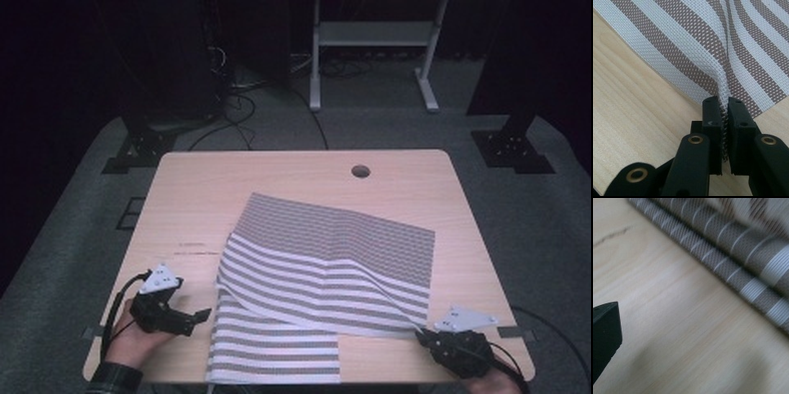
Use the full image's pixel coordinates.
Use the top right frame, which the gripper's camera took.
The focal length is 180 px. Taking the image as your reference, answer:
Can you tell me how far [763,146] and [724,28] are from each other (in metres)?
0.067

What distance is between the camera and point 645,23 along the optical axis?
0.124 meters

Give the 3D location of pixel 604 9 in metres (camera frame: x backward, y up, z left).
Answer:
(-0.154, 0.075, 0.072)

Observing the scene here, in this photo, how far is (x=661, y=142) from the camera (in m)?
0.111

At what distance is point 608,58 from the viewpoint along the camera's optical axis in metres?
0.136

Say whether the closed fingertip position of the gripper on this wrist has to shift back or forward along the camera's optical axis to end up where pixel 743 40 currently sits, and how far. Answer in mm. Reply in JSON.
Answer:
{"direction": "forward", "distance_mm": 29}

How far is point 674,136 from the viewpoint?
11.2 centimetres

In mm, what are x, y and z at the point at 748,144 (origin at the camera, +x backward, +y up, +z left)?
(-71, -19, -24)

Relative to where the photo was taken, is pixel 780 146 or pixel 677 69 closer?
pixel 780 146

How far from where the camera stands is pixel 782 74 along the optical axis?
128 mm

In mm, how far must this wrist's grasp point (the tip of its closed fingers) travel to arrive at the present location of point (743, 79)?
30

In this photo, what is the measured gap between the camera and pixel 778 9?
0.501ft

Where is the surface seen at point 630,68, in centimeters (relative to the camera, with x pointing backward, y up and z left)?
(-13.3, 2.2, 4.3)

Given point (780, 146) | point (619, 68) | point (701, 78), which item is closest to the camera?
point (780, 146)

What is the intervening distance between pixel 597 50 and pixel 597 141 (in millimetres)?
70

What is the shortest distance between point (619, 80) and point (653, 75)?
23 mm

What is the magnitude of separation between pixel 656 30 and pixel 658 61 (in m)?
0.021

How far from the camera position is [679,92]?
0.405 ft

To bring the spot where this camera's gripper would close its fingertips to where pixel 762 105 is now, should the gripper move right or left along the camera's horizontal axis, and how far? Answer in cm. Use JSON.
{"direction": "right", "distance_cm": 3.2}

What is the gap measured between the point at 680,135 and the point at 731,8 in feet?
0.375

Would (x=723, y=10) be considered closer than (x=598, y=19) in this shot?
Yes

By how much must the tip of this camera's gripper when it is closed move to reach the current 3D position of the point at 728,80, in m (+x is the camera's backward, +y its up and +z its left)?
(-0.002, 0.018, -0.007)

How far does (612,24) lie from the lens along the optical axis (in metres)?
0.149

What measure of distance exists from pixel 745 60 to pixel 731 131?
0.074 metres

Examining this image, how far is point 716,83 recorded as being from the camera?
0.315 feet

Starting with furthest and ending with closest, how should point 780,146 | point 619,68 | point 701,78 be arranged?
point 619,68 > point 701,78 > point 780,146
